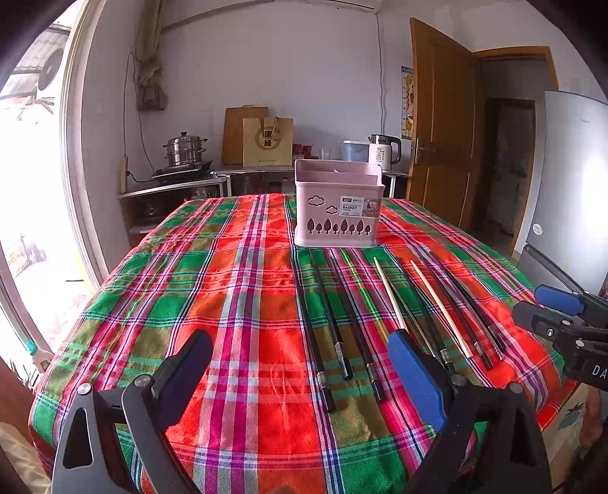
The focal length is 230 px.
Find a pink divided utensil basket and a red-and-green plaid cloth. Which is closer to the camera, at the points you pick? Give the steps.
Pink divided utensil basket: pixel (338, 196), depth ≈ 35.5 cm
Red-and-green plaid cloth: pixel (254, 429), depth ≈ 13.4 cm
Depths: 13.4 < 35.5
Answer: red-and-green plaid cloth
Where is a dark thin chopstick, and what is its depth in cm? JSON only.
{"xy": [379, 391], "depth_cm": 16.3}
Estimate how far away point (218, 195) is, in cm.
127.9
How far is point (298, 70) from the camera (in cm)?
126.4
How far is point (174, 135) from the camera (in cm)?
136.2
